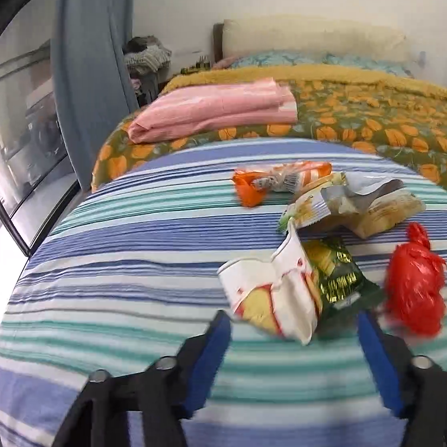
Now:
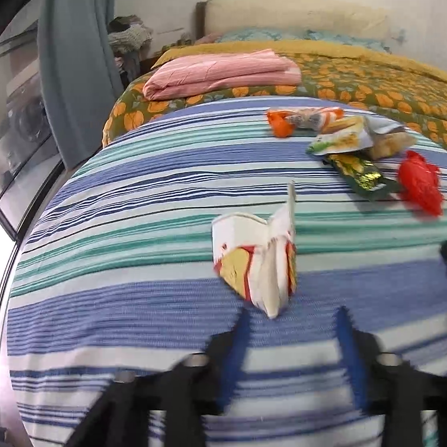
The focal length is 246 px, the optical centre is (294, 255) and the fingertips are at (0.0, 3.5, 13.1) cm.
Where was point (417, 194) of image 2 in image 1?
[404, 313]
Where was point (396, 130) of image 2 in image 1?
[389, 188]
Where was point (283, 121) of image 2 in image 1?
[250, 186]
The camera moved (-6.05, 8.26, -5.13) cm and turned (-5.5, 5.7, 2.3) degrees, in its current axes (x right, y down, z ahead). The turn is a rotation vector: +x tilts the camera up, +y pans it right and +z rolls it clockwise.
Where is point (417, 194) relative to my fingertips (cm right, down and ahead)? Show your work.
In image 1: (404, 313)
Lens distortion: too large to triangulate
Depth ≈ 22.2 cm
Right of the camera ≈ 12.5 cm
Down from the camera ≈ -6.2 cm
From the fingertips = (right, down, depth) − fingertips = (12.5, -6.2, 22.2) − (0.0, 3.5, 13.1) = (12.5, -9.7, 9.1) cm
Would closing now pinch that exact spot? no
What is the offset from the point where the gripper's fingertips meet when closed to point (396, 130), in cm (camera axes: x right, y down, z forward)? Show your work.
In image 1: (389, 188)
Lens distortion: too large to triangulate
Depth ≈ 24.9 cm
Right of the camera ≈ 12.3 cm
Down from the camera ≈ -15.0 cm
From the fingertips = (right, down, depth) − fingertips = (12.3, -15.0, 24.9) − (0.0, 3.5, 13.1) = (12.3, -18.5, 11.8) cm
Would closing now pinch that exact spot? no
